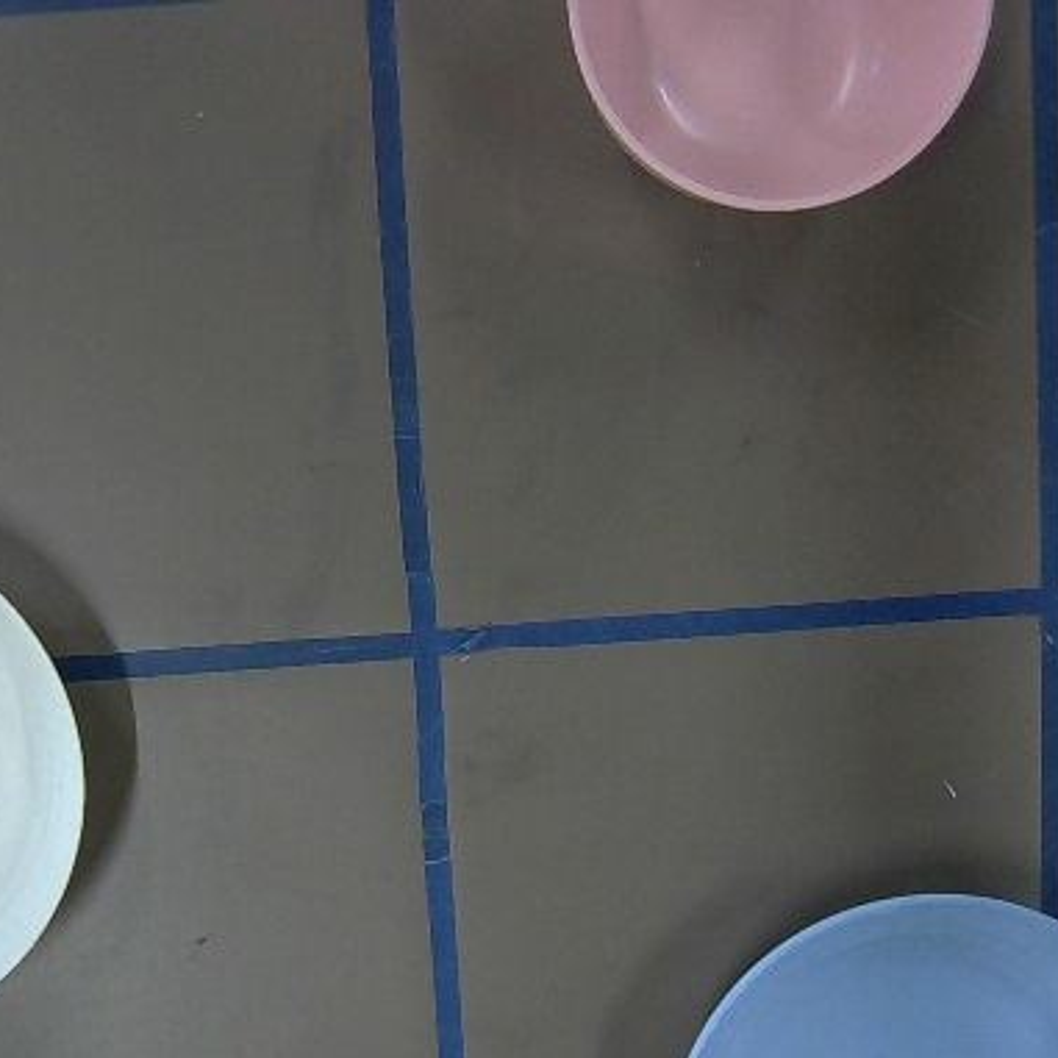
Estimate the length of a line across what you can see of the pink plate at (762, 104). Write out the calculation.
Physical span ≈ 11.6 cm
Edges: (598, 105), (956, 105)
Apparent span = 956 - 598 = 358 px
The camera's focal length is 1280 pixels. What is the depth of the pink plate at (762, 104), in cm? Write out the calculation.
Depth = focal length · physical span / apparent span = 1280 · 11.6 / 358 = 41.5 cm
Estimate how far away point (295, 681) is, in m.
0.489
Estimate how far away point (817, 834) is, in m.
0.499
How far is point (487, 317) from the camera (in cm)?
47.3
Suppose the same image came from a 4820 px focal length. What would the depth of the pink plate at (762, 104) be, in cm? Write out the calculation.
Depth = focal length · physical span / apparent span = 4820 · 11.6 / 358 = 156.2 cm
